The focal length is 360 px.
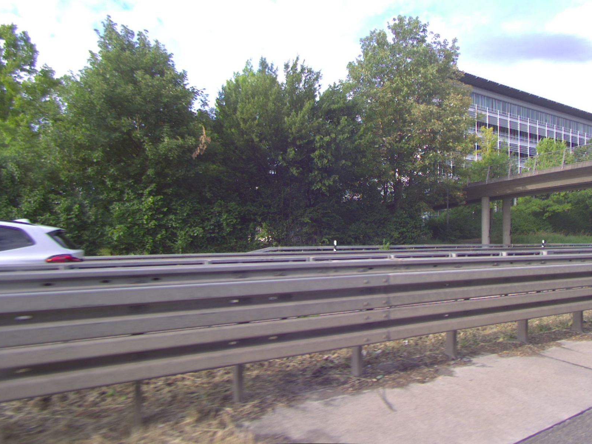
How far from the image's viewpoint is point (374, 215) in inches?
951

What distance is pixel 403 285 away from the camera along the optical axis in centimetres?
367

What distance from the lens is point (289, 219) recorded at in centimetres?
2285

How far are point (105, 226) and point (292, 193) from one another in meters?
9.46

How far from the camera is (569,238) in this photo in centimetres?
3388

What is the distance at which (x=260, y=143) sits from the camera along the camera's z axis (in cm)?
1794

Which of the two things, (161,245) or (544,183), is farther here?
(544,183)

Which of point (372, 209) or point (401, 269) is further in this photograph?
point (372, 209)

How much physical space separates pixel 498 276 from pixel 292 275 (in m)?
2.67

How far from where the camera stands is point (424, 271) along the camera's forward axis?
3661 millimetres

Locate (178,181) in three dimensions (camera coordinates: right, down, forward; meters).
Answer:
(-6.01, -2.03, 19.21)

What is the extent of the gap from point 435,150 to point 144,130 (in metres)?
19.4

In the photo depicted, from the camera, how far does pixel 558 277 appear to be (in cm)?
464

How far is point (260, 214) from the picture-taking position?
67.3ft

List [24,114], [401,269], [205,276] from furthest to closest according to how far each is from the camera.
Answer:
[24,114], [401,269], [205,276]

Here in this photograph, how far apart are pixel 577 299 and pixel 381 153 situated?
21.1 meters

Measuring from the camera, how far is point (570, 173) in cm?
2213

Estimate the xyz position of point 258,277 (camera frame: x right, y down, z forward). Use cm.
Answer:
(-32, 45, 313)

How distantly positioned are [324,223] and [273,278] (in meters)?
19.5

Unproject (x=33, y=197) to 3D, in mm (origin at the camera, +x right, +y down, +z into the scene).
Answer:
(-11312, -1014, 16490)

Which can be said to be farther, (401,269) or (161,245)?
(161,245)

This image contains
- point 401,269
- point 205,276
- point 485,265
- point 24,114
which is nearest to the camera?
point 205,276

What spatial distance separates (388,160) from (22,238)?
23.3m
